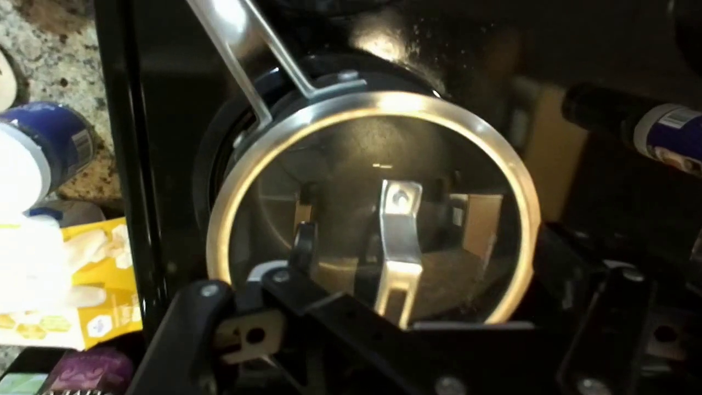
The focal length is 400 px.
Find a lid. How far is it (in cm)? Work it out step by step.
Location: (25, 171)
Edges: (25, 135), (25, 210)
Size in the image = 210 - 135 = 75 px
Real size ≈ 5.4 cm
Depth = focal length × real size / size in the image = 400 × 5.4 / 75 = 28.8 cm
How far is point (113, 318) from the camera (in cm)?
37.7
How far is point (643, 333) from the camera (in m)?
0.09
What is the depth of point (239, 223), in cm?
21.4
